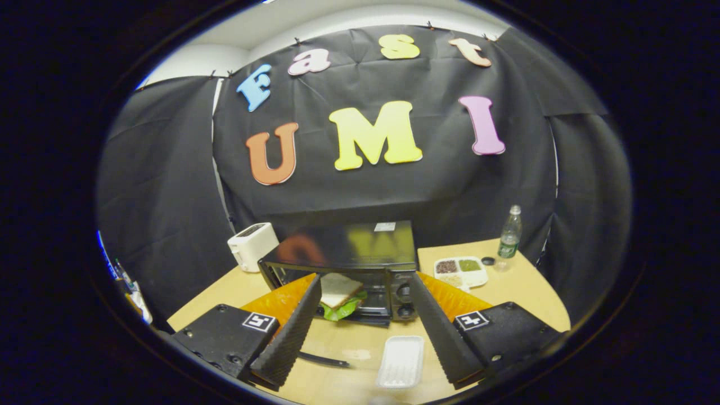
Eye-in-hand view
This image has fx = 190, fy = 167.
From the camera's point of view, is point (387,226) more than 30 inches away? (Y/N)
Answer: N
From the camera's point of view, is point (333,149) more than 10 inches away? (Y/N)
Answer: Y
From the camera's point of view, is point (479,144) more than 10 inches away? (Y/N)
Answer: Y
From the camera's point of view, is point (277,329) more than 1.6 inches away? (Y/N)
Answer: Y
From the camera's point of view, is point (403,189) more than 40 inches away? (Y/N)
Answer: N
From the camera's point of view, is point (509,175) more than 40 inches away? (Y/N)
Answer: N
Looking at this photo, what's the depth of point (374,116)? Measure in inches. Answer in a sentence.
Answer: I'd say 25 inches.
